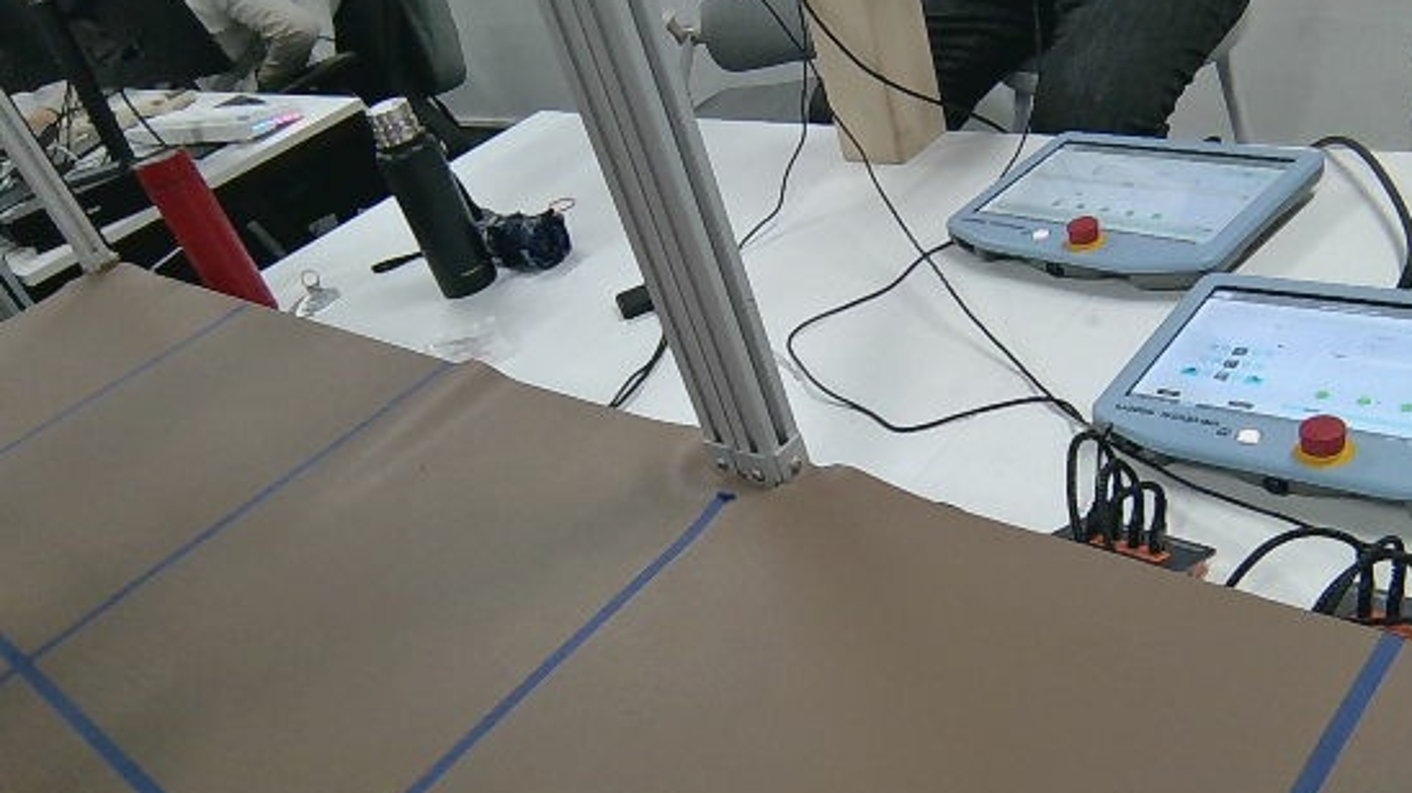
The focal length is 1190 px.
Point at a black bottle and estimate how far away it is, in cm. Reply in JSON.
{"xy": [416, 168], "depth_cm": 134.3}
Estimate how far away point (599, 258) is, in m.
1.419
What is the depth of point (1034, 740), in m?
0.569
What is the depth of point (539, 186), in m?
1.669
